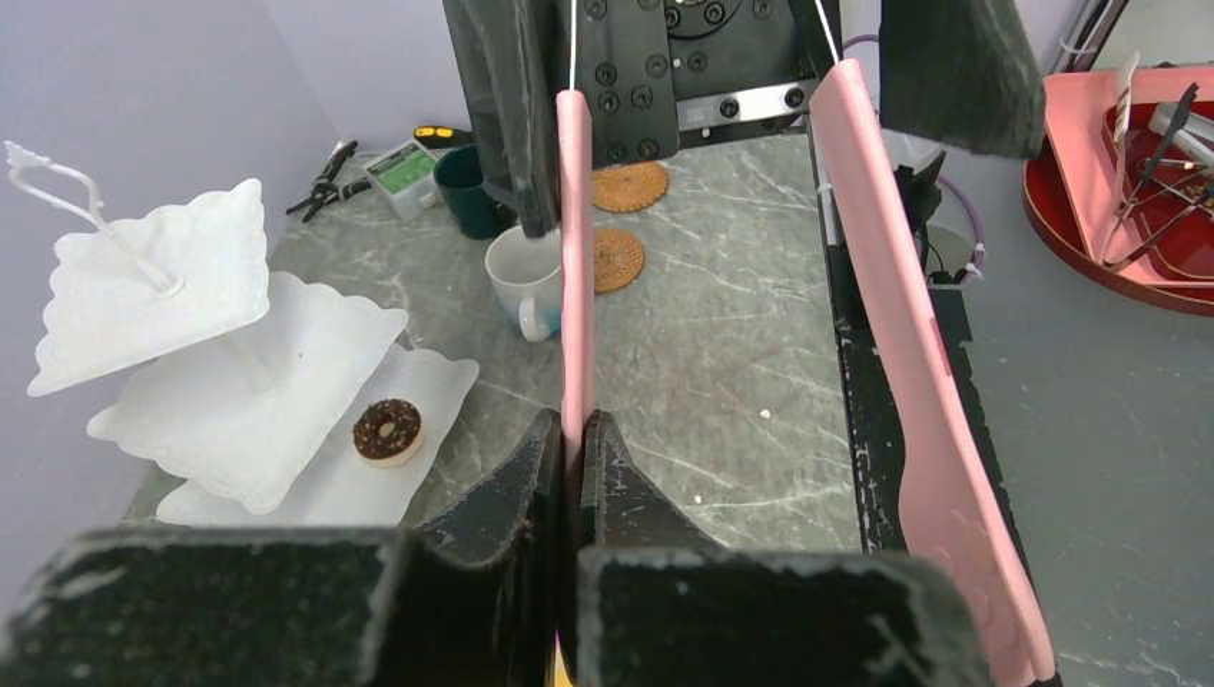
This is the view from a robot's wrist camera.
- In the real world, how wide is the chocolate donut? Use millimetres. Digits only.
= 65
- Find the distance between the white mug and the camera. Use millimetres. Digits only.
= 662
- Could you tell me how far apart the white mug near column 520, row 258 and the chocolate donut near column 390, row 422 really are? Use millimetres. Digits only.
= 215
